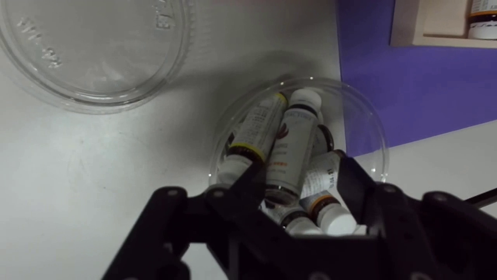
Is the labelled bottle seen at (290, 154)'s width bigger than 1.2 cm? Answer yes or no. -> yes
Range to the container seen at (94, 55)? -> Roughly 19.2 cm from the viewpoint.
